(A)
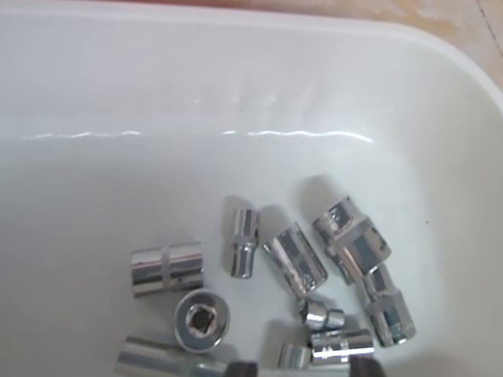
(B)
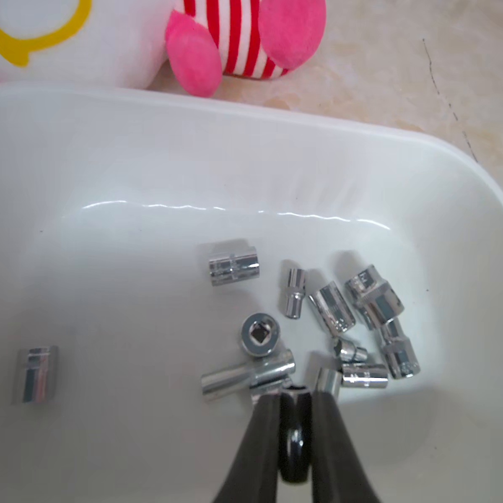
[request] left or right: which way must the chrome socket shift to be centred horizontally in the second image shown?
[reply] Left
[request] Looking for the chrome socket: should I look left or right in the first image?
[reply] Left
